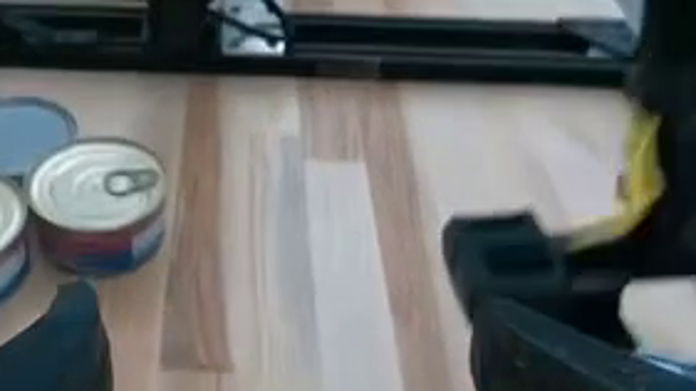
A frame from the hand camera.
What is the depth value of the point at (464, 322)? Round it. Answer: ~19 inches
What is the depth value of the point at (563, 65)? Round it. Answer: ~27 inches
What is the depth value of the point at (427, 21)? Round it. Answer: ~28 inches
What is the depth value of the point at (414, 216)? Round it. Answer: ~21 inches
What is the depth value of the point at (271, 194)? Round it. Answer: ~21 inches
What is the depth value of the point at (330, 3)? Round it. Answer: ~29 inches
